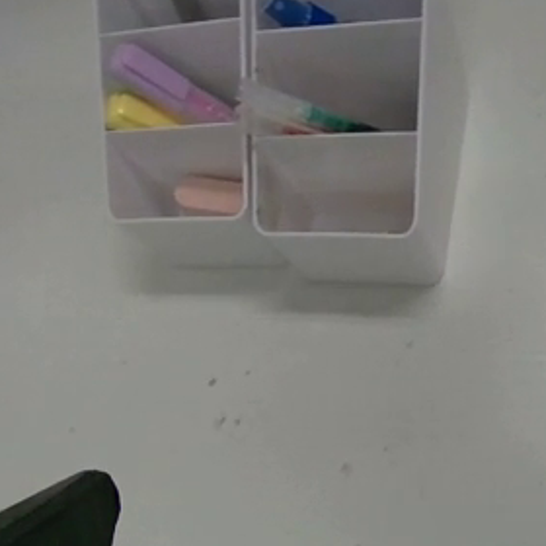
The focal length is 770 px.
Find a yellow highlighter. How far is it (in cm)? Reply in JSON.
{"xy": [129, 112], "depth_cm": 44.5}
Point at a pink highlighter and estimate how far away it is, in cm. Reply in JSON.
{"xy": [133, 67], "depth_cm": 43.1}
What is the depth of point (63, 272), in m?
0.551
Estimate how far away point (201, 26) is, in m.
0.425
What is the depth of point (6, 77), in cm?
62.5
